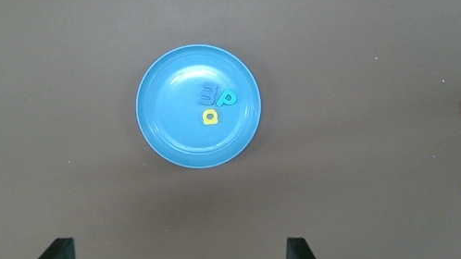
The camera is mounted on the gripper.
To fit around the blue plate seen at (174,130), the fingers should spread 0.20 m.
